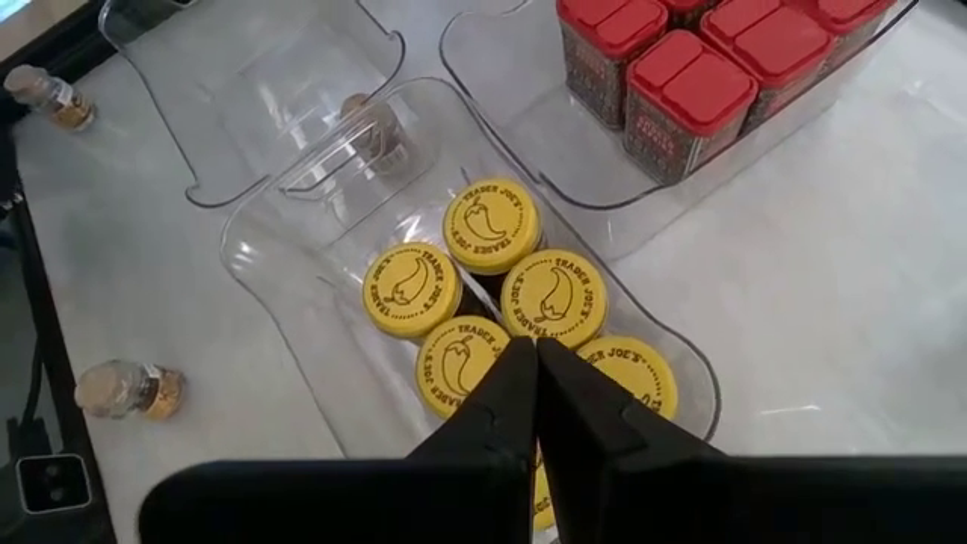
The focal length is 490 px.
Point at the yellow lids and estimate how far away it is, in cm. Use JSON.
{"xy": [491, 222], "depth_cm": 25.0}
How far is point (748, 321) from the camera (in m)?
0.315
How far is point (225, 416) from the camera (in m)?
0.368
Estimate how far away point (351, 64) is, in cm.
46.1
